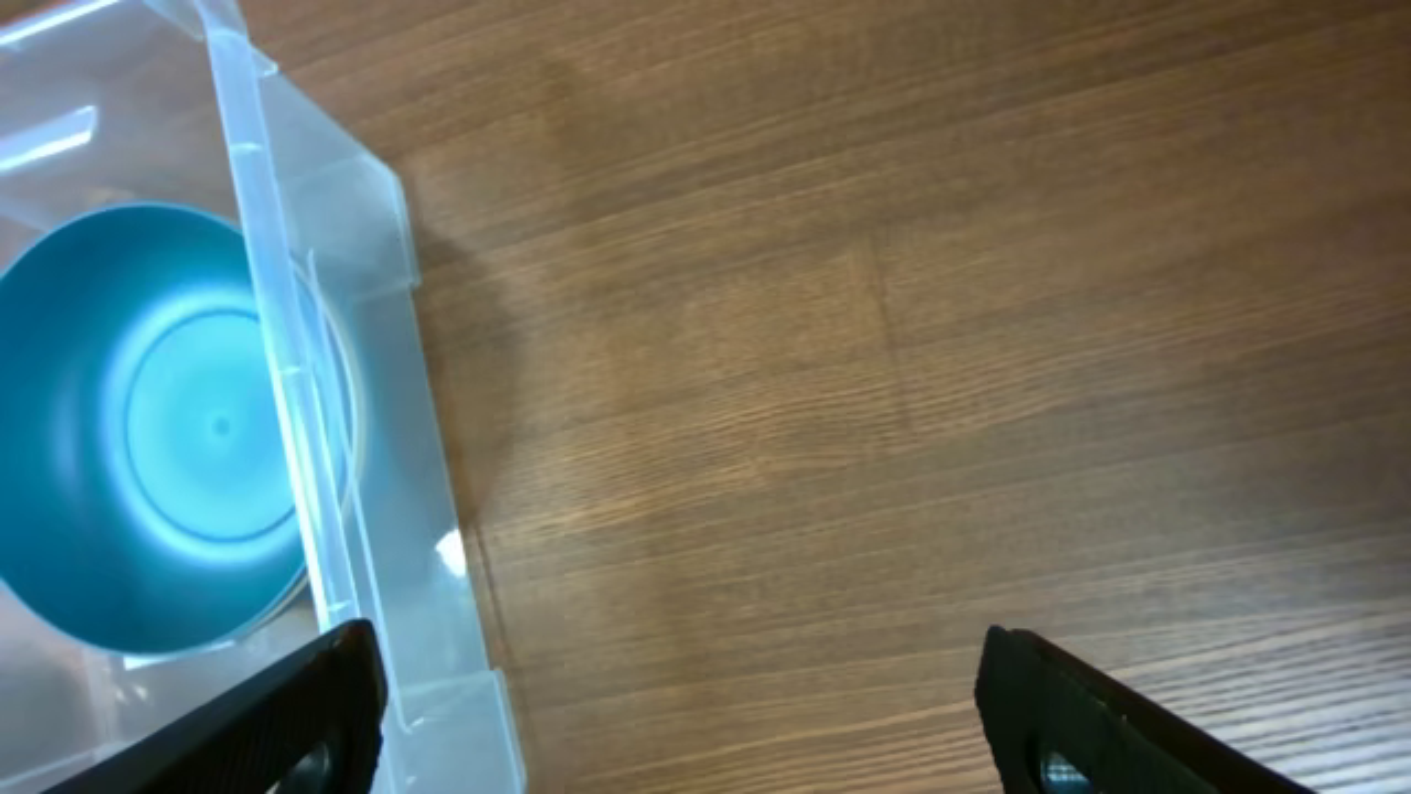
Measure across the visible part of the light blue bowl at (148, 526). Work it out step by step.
True span ≈ 20.2 cm
Edges: (88, 216), (167, 652)
Span in pixels = √((167 - 88)² + (652 - 216)²) = 443 px
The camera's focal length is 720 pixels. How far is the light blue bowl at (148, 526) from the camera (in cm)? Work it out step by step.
Depth = focal length · true span / span in pixels = 720 · 20.2 / 443 = 32.8 cm
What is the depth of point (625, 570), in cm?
35.5
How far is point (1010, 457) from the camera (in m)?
0.33
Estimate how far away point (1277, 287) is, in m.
0.32
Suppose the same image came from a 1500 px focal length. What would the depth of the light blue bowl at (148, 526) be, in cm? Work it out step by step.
Depth = focal length · true span / span in pixels = 1500 · 20.2 / 443 = 68.4 cm
